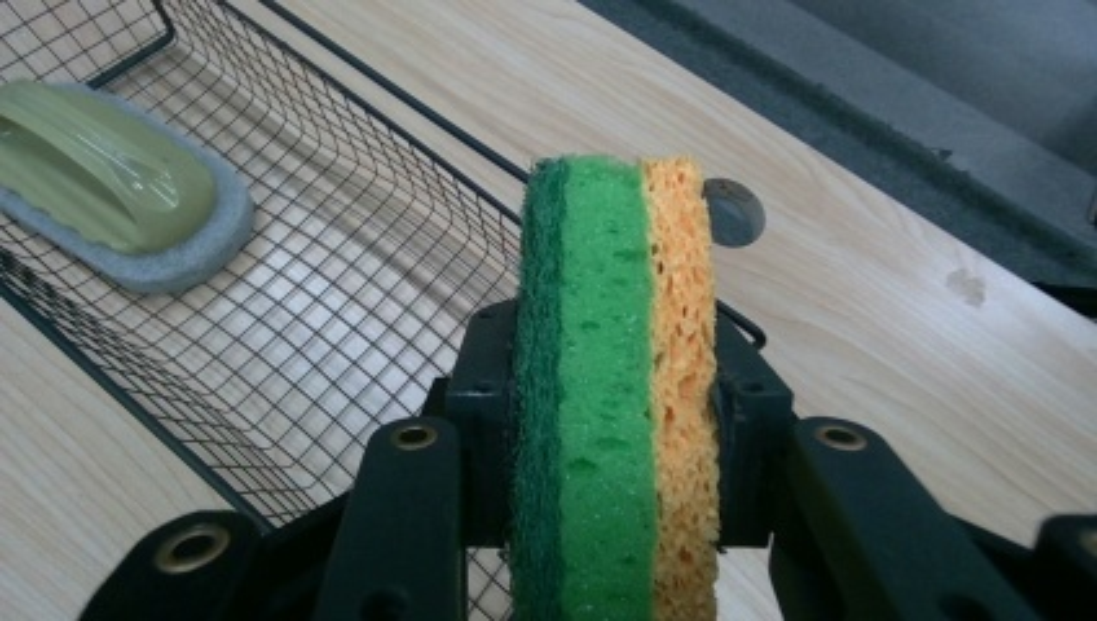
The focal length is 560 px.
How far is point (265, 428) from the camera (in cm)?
26.1
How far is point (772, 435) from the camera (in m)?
0.075
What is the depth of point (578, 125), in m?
0.355
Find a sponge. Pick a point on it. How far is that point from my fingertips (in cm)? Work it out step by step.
Where the fingertips would meet: at (592, 342), depth: about 11.2 cm
Sponge: at (614, 459), depth: about 7.0 cm
Ahead = object depth - fingertip depth = 7.0 - 11.2 = -4.2 cm
Right of the fingertips: about 0.0 cm
Down from the fingertips: about 1.2 cm
Distance = sqrt(ahead^2 + right^2 + down^2) = sqrt((-4.2)^2 + 0.0^2 + 1.2^2) = 4.4 cm
